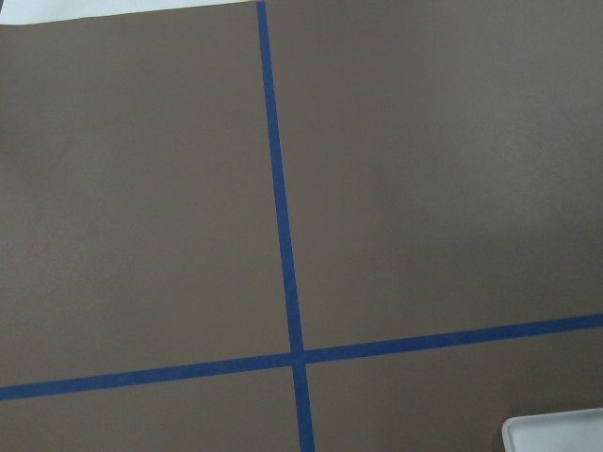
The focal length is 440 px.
Seen from the camera, the spot at column 89, row 49 lies at a depth of 44.6 cm.
Seen from the camera, the spot at column 446, row 304 lies at a depth of 35.6 cm.
Seen from the camera, the spot at column 180, row 254 lies at a depth of 37.4 cm.
Seen from the camera, the spot at column 372, row 161 lies at a depth of 39.9 cm.
Seen from the camera, the spot at column 578, row 212 lies at a depth of 38.0 cm.
